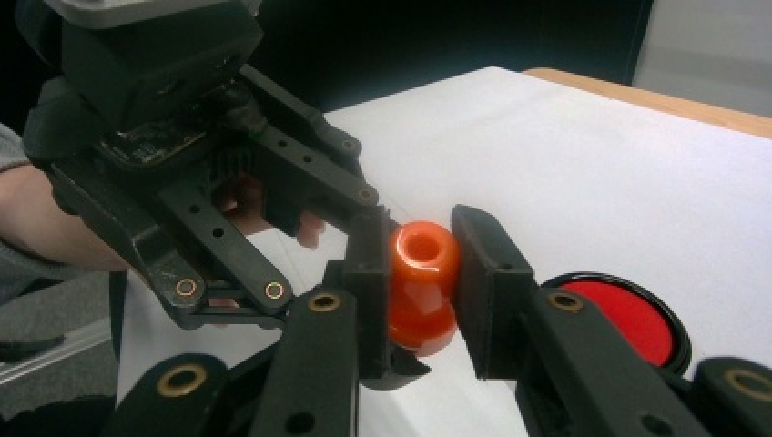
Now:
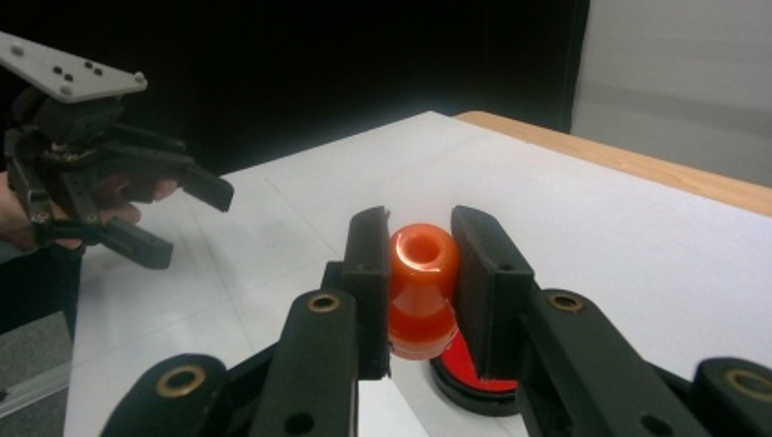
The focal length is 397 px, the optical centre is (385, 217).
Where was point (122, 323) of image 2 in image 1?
hidden
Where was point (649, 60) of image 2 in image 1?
[731, 20]
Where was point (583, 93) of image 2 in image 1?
[647, 59]
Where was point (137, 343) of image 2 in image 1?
hidden
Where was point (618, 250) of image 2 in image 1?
[744, 215]
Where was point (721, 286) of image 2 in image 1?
out of view
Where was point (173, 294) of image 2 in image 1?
hidden
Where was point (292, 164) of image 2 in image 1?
[347, 117]
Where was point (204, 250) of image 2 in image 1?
hidden
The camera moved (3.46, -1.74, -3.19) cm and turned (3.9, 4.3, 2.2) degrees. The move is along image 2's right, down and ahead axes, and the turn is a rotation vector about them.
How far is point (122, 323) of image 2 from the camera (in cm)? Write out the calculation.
Match in image 1: hidden, so can't triangulate
Estimated depth ≈ 29.6 cm
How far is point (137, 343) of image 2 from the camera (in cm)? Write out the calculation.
Match in image 1: hidden, so can't triangulate
Estimated depth ≈ 27.6 cm
